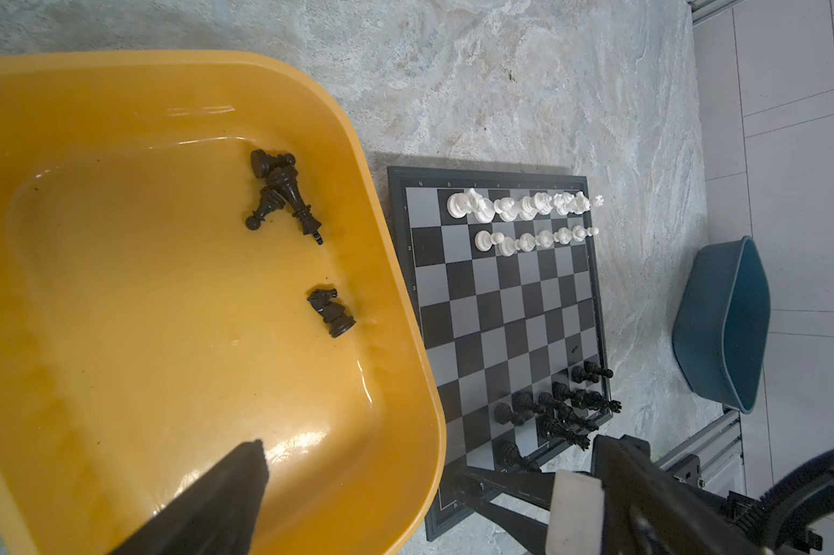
Suppose the black group and the black knight were aligned directly in front of the lens, one behind the other. Which would hide the other, the black knight or the black group? the black knight
To bring the black knight and the gripper together by moving only the gripper, which way should it go in the camera view: left or right? left
After a 180-degree roll of the camera about its lens axis, is the black knight pictured to the left or right of the black group? right
Would packing the black group away shrink the tally of items left of the gripper in the camera's view? no
If a portrait-mode effect kept the foreground crisp and blurred the background, which of the black knight or the black group would end up sharper? the black knight
